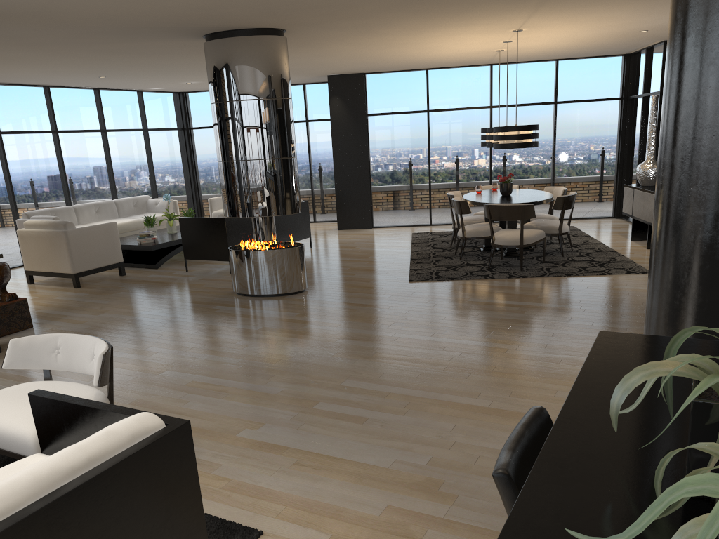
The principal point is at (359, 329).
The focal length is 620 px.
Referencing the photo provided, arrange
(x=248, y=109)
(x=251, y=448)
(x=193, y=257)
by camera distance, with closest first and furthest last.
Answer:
(x=251, y=448) → (x=248, y=109) → (x=193, y=257)

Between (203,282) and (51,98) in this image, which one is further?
(51,98)

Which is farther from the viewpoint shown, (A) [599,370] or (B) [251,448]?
(B) [251,448]

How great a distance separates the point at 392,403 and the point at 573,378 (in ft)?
4.14

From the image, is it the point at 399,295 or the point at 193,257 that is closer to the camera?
the point at 399,295

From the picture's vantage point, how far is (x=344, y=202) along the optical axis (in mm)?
11570

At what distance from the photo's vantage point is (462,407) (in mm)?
3864

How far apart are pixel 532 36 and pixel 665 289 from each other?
6.30 metres

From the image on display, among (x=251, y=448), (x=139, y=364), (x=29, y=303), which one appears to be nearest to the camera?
(x=251, y=448)

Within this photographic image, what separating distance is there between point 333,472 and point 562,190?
6.92m

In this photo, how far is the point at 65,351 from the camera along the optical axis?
3.49m

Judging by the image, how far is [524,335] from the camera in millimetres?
5148

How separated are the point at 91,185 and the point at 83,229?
3.39 m

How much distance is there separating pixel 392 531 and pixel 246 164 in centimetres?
481

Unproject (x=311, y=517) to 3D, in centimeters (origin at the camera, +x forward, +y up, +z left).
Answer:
(282, -86, 22)

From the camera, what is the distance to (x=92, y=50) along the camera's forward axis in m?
6.84

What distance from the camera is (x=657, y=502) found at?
74 centimetres

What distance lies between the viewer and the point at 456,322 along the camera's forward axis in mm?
5600

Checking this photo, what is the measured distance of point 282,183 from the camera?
6.59 m

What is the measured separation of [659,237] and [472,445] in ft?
4.75

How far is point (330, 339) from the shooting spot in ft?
17.5

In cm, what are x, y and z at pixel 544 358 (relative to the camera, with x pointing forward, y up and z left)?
(459, -22, -137)

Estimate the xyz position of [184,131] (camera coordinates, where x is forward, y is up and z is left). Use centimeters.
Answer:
(1267, 403, 358)
